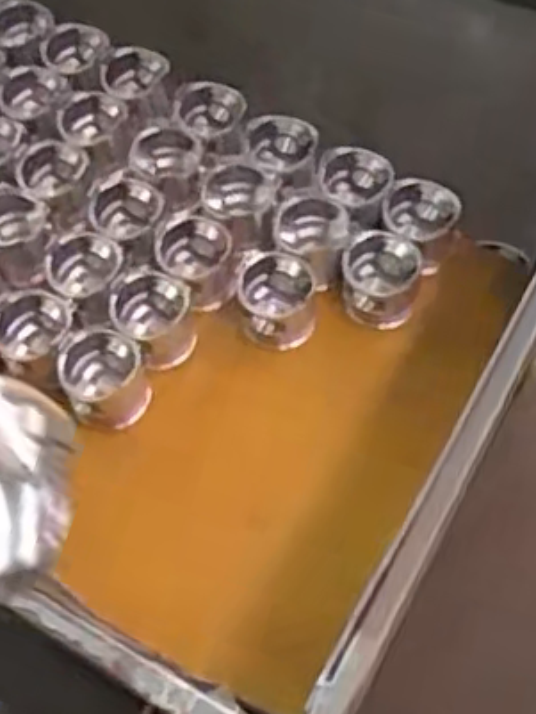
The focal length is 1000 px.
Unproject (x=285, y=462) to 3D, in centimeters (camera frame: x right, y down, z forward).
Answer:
(2.0, 11.6, 111.7)

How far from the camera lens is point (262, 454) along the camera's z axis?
112.0 cm

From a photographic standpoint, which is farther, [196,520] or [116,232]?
[116,232]

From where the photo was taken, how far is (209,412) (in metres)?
1.147

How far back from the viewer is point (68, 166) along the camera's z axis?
4.022ft

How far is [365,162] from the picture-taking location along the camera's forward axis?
1.210 meters

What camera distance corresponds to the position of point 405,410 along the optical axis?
3.735ft

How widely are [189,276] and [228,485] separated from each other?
247 mm

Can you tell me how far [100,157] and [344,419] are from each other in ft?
1.470

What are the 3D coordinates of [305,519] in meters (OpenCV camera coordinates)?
(0.040, 0.173, 1.078)

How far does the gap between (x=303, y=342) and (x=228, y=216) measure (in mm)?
173

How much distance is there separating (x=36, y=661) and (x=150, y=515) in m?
0.181

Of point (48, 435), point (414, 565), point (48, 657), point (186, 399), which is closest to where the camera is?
point (48, 435)

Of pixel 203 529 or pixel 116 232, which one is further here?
pixel 116 232

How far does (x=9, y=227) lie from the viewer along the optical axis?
118.9 centimetres

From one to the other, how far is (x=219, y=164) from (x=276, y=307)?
8.66 inches

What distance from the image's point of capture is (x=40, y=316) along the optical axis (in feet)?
3.697

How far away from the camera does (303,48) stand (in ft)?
5.157

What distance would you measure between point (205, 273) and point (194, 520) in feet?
0.937

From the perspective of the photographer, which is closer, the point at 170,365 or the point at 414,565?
the point at 414,565

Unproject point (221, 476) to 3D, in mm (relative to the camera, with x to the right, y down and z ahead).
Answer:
(-51, 130, 1105)

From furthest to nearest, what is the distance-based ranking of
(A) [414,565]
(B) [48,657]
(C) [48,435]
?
(B) [48,657] → (A) [414,565] → (C) [48,435]

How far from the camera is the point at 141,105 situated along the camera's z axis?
129.7cm
